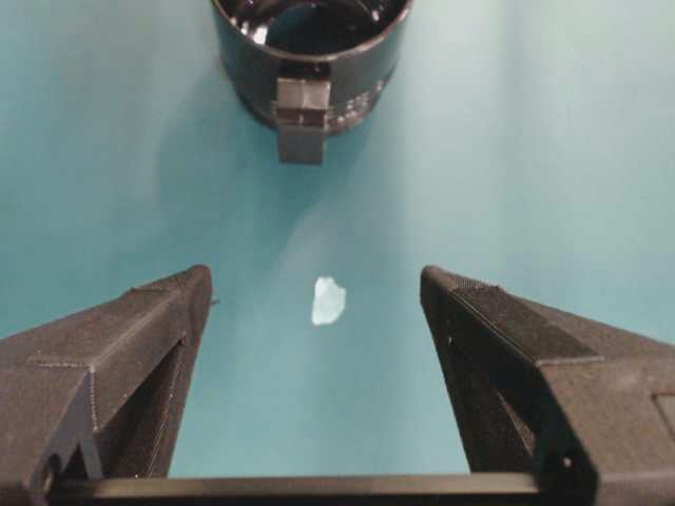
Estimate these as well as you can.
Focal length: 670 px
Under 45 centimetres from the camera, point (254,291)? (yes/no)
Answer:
Yes.
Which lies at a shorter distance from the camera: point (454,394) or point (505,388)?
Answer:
Point (505,388).
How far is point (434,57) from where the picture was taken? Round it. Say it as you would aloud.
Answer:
Twenty-eight centimetres.
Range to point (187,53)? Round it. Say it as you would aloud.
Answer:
Twenty-eight centimetres.
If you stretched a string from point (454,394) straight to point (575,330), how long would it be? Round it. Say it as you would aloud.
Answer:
Four centimetres.
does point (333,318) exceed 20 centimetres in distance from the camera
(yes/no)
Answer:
Yes.
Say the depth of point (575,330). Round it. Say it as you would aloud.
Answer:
Eleven centimetres.
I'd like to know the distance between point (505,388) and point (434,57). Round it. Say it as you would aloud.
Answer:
Nineteen centimetres.
